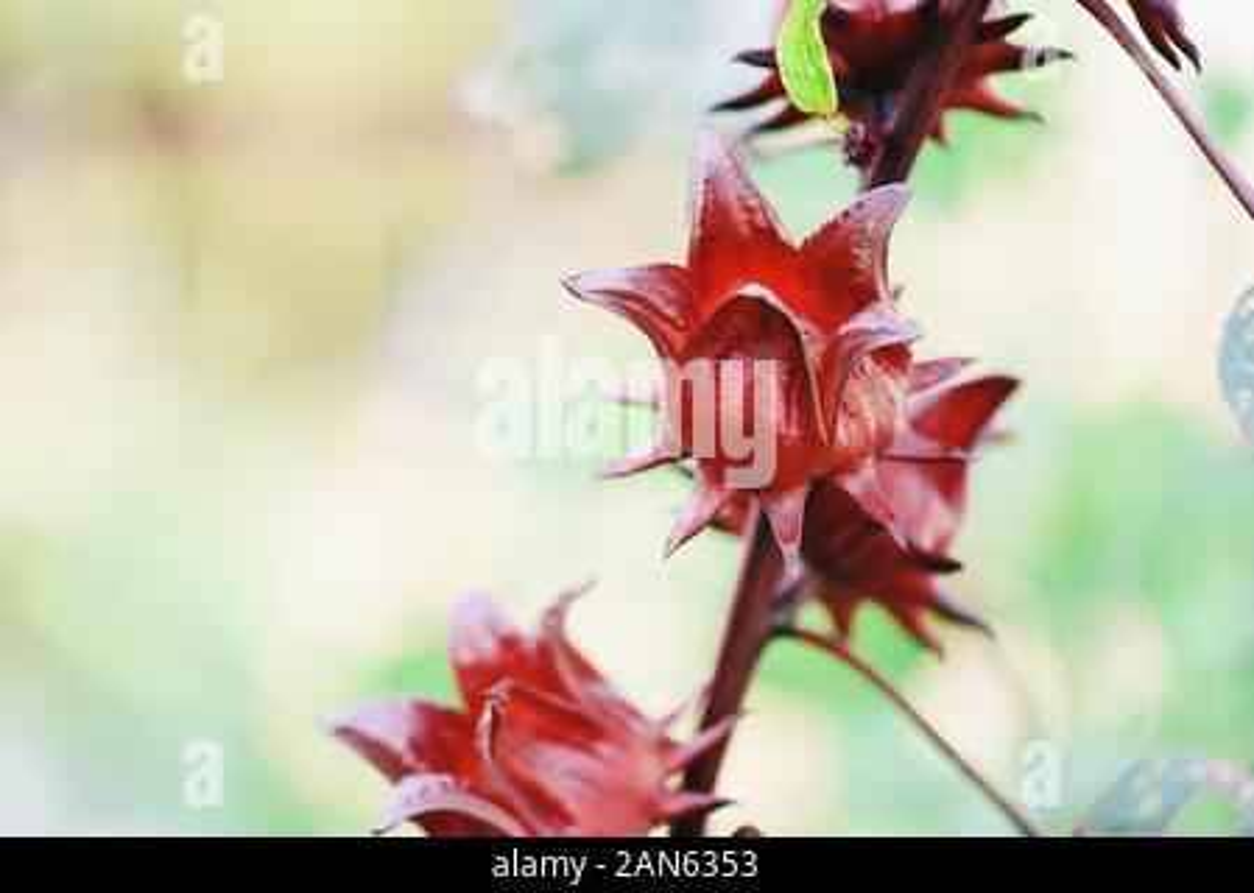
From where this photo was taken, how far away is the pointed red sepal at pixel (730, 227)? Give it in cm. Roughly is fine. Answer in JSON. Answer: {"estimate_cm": 35}
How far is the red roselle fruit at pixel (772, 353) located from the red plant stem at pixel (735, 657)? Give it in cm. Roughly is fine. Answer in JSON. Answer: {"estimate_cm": 6}
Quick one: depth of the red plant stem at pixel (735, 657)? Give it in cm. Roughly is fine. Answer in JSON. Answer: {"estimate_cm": 39}
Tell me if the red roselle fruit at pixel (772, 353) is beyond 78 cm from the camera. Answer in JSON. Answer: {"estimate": false}
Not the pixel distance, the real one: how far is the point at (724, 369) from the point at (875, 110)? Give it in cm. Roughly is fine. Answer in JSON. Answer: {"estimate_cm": 4}
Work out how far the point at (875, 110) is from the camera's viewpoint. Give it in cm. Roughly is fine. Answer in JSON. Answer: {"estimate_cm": 37}
